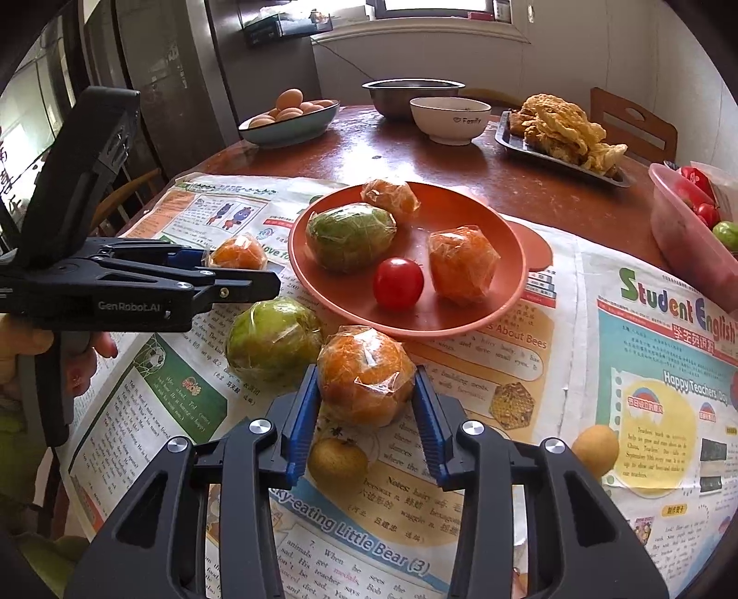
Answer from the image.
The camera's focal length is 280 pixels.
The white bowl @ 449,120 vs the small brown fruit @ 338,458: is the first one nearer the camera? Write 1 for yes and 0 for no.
0
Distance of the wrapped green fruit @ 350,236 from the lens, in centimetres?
approximately 16.0 centimeters
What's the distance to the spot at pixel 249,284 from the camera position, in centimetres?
approximately 14.3 centimeters
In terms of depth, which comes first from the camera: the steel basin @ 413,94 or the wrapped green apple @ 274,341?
the wrapped green apple
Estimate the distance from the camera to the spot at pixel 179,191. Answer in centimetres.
approximately 34.3 centimeters
